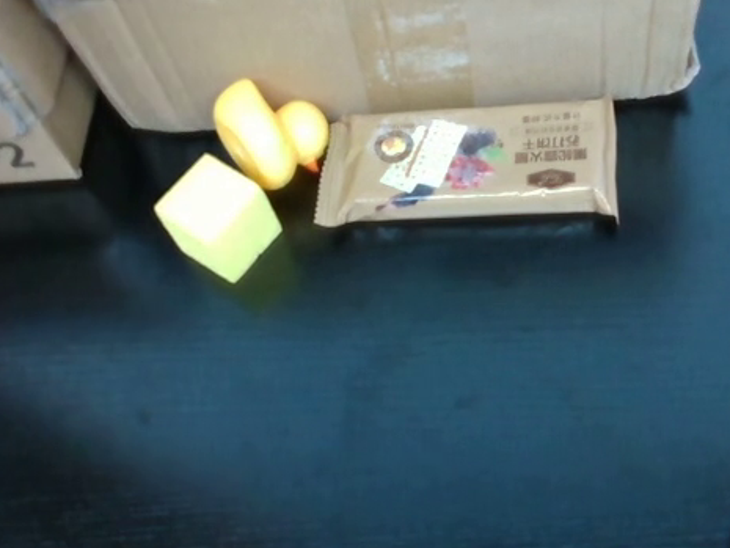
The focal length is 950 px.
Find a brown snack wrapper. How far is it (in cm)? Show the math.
Location: (523, 157)
Edges: (324, 167), (614, 159)
Size in pixels = √((614 - 324)² + (167 - 159)²) = 290 px
True size ≈ 13.3 cm
Distance from the camera = focal length · true size / size in pixels = 950 · 13.3 / 290 = 43.6 cm
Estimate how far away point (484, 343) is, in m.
0.409
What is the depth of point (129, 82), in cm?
46.0
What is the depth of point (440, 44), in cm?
42.5
